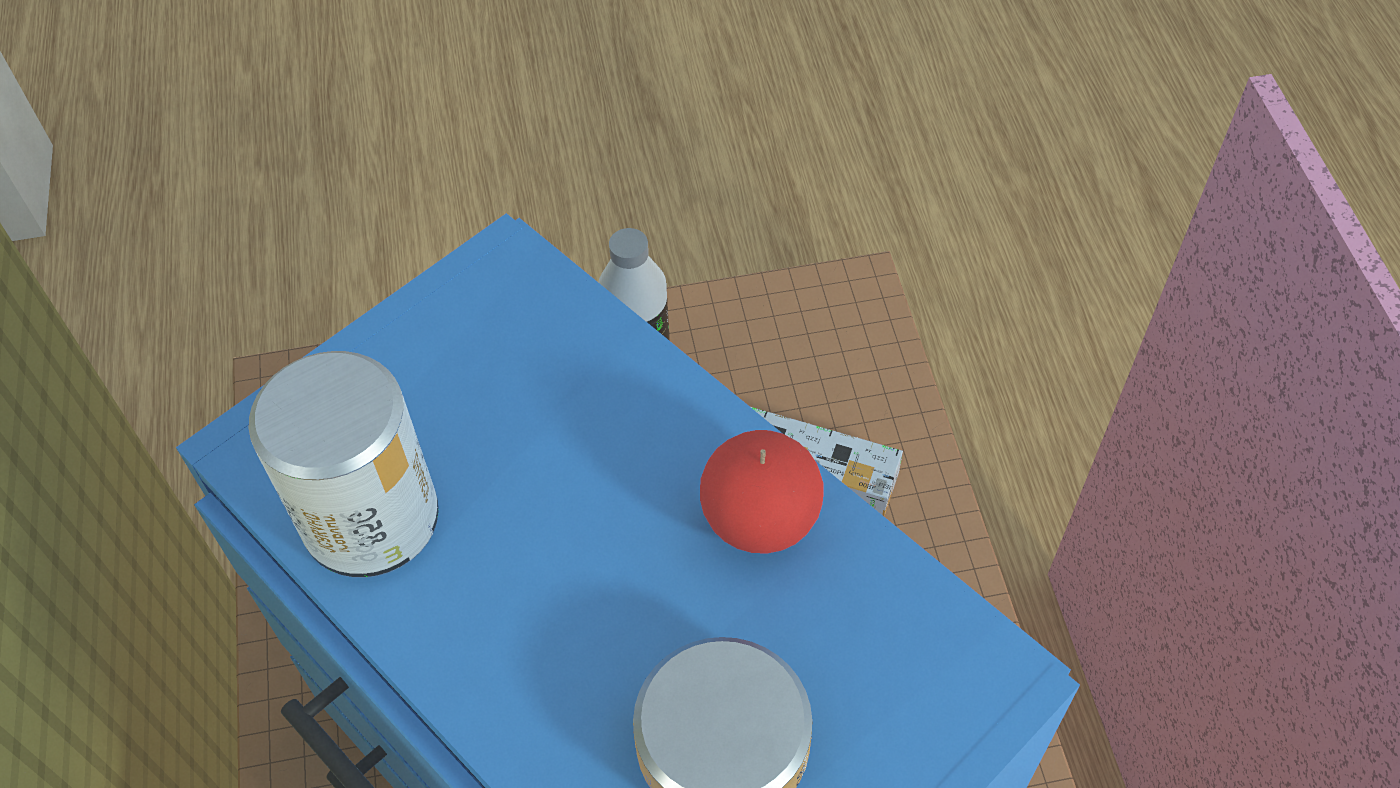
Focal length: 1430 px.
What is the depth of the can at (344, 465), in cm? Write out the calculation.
Physical size ≈ 7.1 cm
Edges: (280, 498), (414, 430)
Size in pixels = √((414 − 280)² + (498 − 430)²) = 150 px
Depth = focal length × physical size ÷ size in pixels = 1430 × 7.1 ÷ 150 = 67.7 cm
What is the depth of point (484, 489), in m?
0.79
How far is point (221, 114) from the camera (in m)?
2.53
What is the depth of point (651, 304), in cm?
112.9
